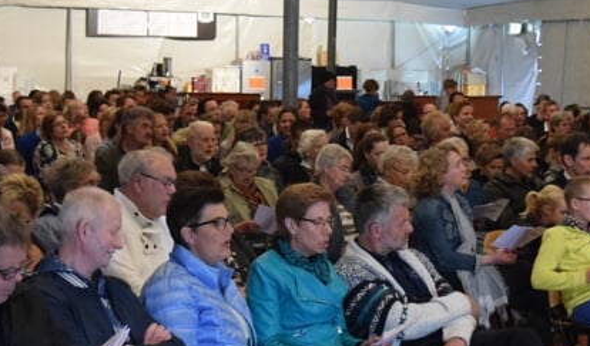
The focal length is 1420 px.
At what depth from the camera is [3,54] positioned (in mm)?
21645

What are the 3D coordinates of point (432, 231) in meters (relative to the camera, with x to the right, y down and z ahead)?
(0.59, 0.25, 6.13)

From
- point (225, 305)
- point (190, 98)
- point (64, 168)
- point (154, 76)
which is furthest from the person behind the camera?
point (154, 76)

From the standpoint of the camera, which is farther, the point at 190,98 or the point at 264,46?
the point at 264,46

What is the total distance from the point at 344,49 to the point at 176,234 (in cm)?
1936

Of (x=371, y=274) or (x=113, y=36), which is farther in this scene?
(x=113, y=36)

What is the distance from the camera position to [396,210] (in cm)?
470

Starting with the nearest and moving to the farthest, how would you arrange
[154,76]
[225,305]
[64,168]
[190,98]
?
[225,305] → [64,168] → [190,98] → [154,76]

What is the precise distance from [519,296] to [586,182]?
88 cm

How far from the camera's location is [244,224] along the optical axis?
6.67 meters

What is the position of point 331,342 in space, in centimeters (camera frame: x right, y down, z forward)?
(11, 53, 443)

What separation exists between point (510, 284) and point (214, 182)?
270cm

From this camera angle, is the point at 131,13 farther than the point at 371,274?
Yes

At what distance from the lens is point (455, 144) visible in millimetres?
6544

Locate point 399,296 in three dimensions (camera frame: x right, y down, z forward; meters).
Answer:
(0.35, 0.41, 4.66)

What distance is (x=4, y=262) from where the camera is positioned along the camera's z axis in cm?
331

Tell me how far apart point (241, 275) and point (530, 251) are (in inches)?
69.8

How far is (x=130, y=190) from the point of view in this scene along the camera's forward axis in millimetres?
4954

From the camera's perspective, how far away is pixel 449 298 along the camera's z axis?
15.4ft

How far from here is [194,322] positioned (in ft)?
13.1

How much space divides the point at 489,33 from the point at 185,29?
506 cm

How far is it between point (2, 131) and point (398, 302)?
6217 millimetres

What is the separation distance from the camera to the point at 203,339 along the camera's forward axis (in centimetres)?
403
